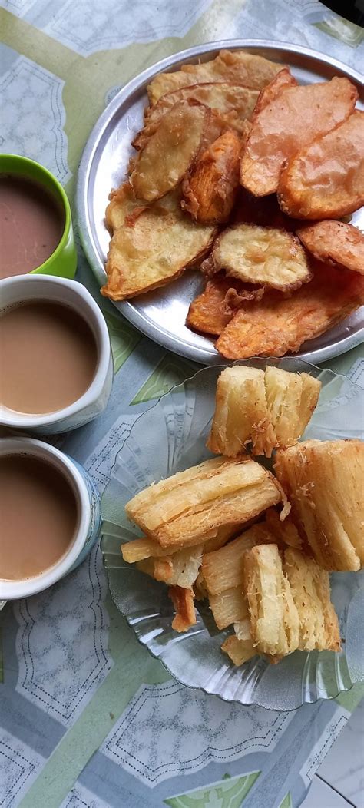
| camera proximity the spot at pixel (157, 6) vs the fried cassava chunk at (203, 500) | The fried cassava chunk at (203, 500) |
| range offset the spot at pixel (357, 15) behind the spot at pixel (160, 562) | 15 centimeters |
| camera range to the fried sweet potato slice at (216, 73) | 80 centimeters |
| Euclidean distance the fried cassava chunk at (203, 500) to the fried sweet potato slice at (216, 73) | 34 centimeters |
